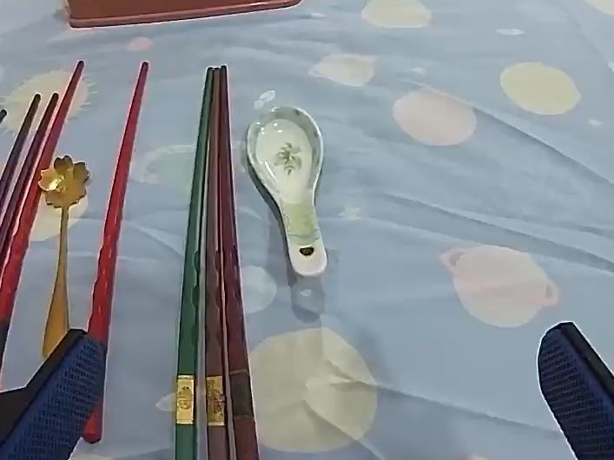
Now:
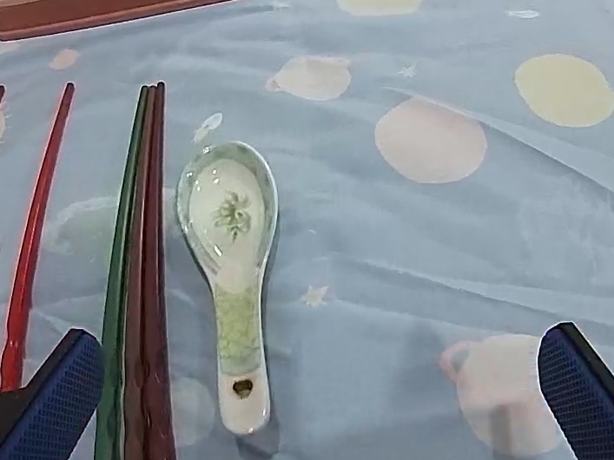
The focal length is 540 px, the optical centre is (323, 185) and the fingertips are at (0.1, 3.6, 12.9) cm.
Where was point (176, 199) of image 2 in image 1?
[245, 144]
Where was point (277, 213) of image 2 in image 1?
[322, 158]
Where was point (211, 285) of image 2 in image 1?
[275, 199]
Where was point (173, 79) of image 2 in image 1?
[234, 64]
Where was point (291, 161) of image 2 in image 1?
[331, 125]
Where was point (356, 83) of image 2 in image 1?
[379, 75]
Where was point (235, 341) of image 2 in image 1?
[299, 227]
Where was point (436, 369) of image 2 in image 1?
[439, 264]
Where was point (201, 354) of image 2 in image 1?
[264, 250]
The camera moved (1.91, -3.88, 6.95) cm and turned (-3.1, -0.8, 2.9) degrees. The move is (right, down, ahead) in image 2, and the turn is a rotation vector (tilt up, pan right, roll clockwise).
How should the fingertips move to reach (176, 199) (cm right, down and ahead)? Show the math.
In image 1: (245, 144)
Lens distortion: small
Without the rotation = (245, 144) rotated by (3.1, 0.8, -2.9) degrees = (250, 118)
Disparity in y = 118 − 199 = -81 px
Pixels from centre = 118 − 185 = -67 px
Depth = (focal length × move down − pixels from centre × move ahead) ÷ disparity = (540 × (-3.88) − (-67) × 6.95) ÷ (-81) = (-2095.2 − (-465.65)) ÷ (-81) = -1629.55 ÷ (-81) = 20.1 cm
Right of the camera = (x − centre x) × depth ÷ focal length = (176 − 323) × 20.1 ÷ 540 = -5.5 cm
Down from the camera = (y − centre y) × depth ÷ focal length = (199 − 185) × 20.1 ÷ 540 = 0.5 cm
From the fingertips = (right, down, depth) − fingertips = (-5.5, 0.5, 20.1) − (0.1, 3.6, 12.9) = (-5.6, -3.1, 7.2) cm
Is that point where the fingertips would close? no
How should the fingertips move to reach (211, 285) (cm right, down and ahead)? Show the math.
In image 1: (275, 199)
Lens distortion: small
Without the rotation = (275, 199) rotated by (3.1, 0.8, -2.9) degrees = (283, 172)
Disparity in y = 172 − 285 = -113 px
Pixels from centre = 172 − 185 = -13 px
Depth = (focal length × move down − pixels from centre × move ahead) ÷ disparity = (540 × (-3.88) − (-13) × 6.95) ÷ (-113) = (-2095.2 − (-90.35)) ÷ (-113) = -2004.85 ÷ (-113) = 17.7 cm
Right of the camera = (x − centre x) × depth ÷ focal length = (211 − 323) × 17.7 ÷ 540 = -3.7 cm
Down from the camera = (y − centre y) × depth ÷ focal length = (285 − 185) × 17.7 ÷ 540 = 3.3 cm
From the fingertips = (right, down, depth) − fingertips = (-3.7, 3.3, 17.7) − (0.1, 3.6, 12.9) = (-3.8, -0.3, 4.8) cm
Is that point where the fingertips would close? no
